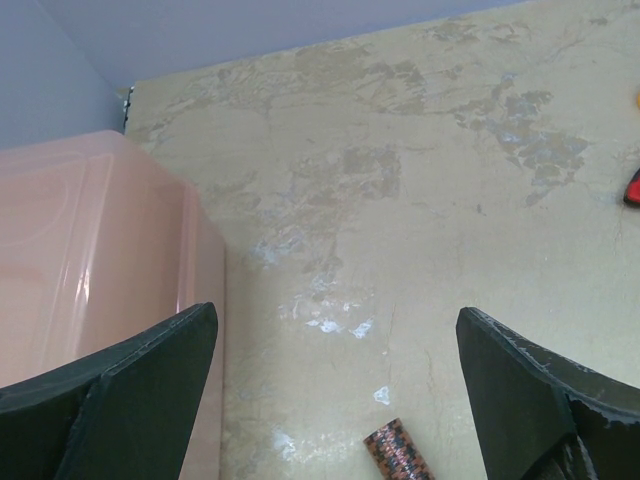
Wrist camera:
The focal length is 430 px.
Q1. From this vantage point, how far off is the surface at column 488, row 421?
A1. ~109 mm

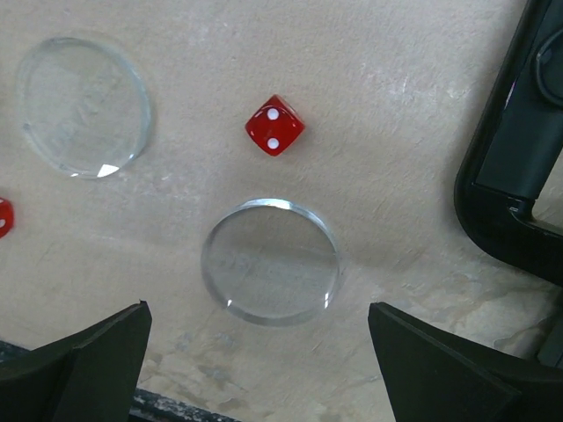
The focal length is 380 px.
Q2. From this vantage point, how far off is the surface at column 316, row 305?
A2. ~186 mm

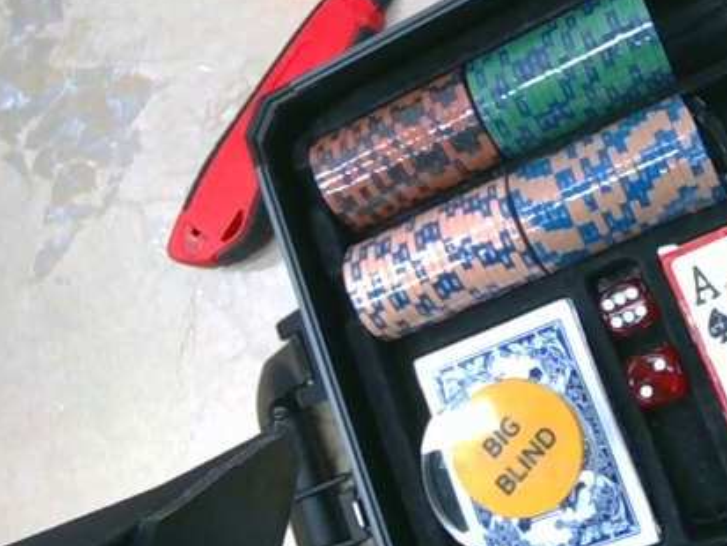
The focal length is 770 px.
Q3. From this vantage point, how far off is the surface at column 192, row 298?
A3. ~381 mm

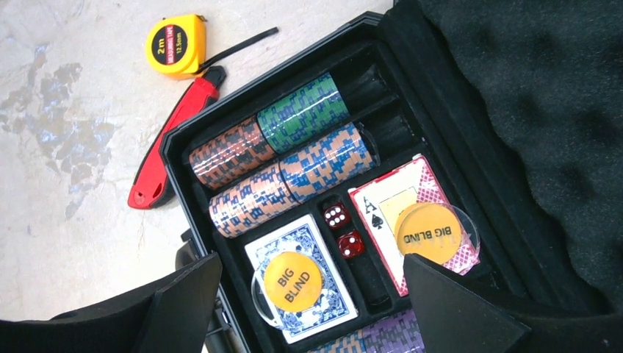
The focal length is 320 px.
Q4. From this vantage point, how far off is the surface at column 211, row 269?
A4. ~131 mm

